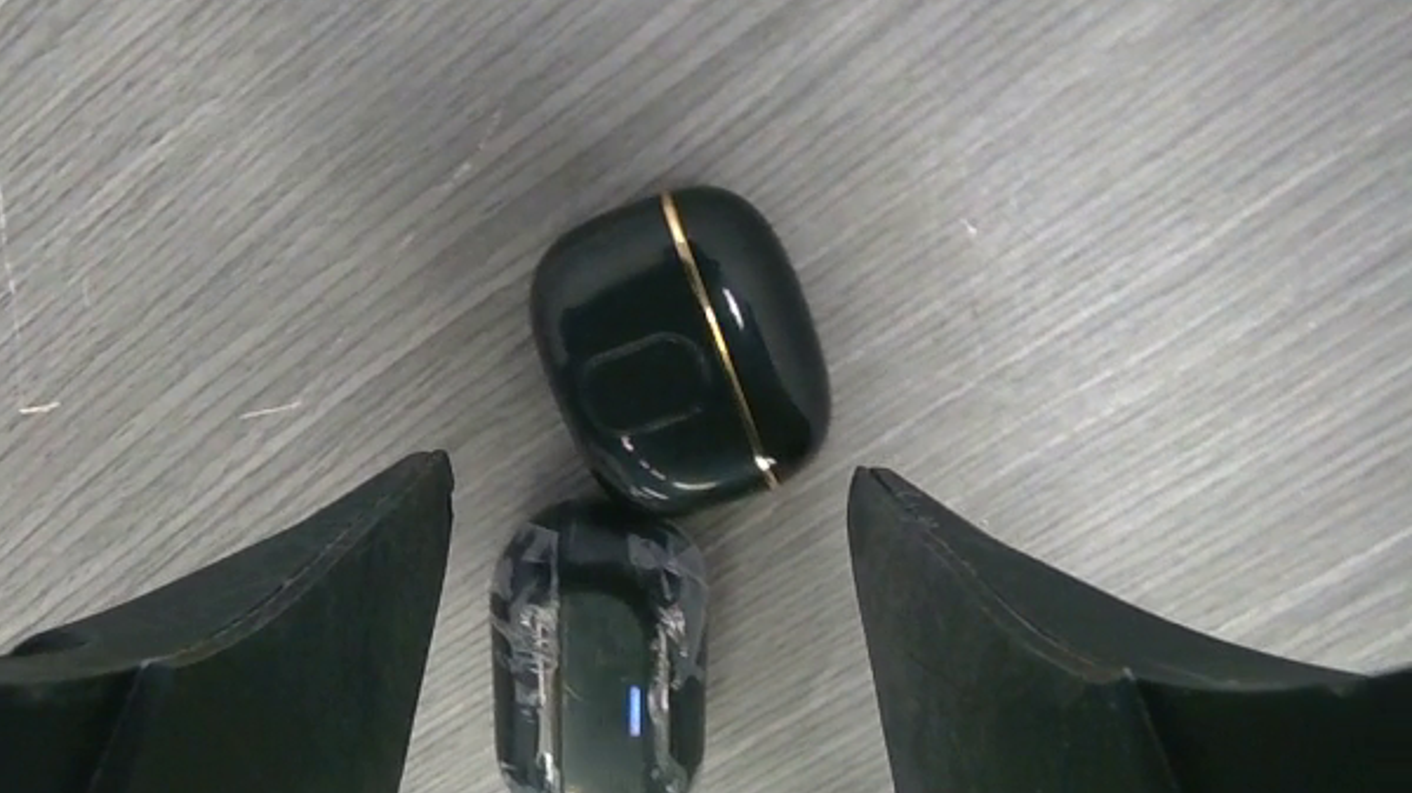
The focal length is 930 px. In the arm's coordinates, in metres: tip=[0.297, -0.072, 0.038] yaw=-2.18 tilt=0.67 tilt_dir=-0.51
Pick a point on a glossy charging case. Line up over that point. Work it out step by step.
Glossy charging case: at (681, 351)
Spot straight below the gripper: (645, 486)
Error right in the picture: about 0.005 m
Error up in the picture: about 0.022 m
Picture right, in the arm's axes = (cos(yaw), sin(yaw)) = (cos(-2.18), sin(-2.18)) = (-0.572, -0.820)
Picture up, in the arm's axes = (-sin(yaw), cos(yaw)) = (0.820, -0.572)
Move = error right * picture right + error up * picture up = 0.005 * (-0.572, -0.820) + 0.022 * (0.820, -0.572) = (0.015, -0.017) m
Target = tip + move = (0.297, -0.072) + (0.015, -0.017) = (0.312, -0.089) m
Distance to move = sqrt(0.015^2 + (-0.017)^2) = 0.023 m
Already lined up (within 0.02 m)? 0.023 >= 0.02, so no
